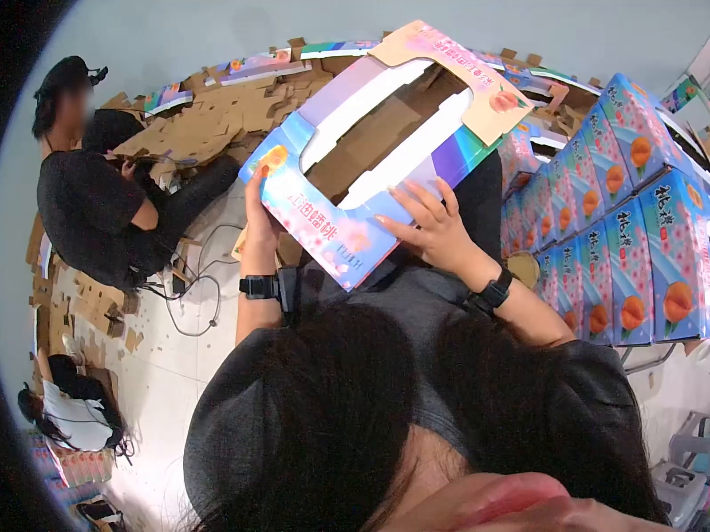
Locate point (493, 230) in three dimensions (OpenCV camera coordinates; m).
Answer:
(0.244, -0.064, 0.435)

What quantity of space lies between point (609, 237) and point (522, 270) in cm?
19.4

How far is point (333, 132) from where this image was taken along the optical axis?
0.345 meters

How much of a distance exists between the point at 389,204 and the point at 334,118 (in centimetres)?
15.1

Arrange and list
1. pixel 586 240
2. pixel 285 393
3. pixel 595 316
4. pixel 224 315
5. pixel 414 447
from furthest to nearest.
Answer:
1. pixel 224 315
2. pixel 586 240
3. pixel 595 316
4. pixel 285 393
5. pixel 414 447

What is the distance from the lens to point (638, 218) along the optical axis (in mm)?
244

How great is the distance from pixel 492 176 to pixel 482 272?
199 millimetres

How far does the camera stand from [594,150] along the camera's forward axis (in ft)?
1.193

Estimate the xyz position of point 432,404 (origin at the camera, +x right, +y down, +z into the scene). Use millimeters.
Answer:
(56, 107, 182)

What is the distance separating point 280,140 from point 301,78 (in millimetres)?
1207

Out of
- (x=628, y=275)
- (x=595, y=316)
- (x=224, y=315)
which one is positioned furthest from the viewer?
(x=224, y=315)

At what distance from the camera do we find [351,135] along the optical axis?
421 millimetres

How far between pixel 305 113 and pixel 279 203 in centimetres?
13.7

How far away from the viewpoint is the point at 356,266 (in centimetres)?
34.6

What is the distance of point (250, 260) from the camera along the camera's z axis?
0.386 m

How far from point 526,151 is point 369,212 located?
0.733 meters

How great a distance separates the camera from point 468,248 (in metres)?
0.360

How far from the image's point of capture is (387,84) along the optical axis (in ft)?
1.078

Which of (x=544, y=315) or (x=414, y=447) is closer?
(x=414, y=447)

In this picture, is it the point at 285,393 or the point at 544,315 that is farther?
the point at 544,315

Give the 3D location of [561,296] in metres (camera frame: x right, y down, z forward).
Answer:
(0.465, 0.073, 0.487)

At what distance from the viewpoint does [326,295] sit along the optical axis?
427 millimetres

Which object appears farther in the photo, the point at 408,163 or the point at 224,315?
the point at 224,315
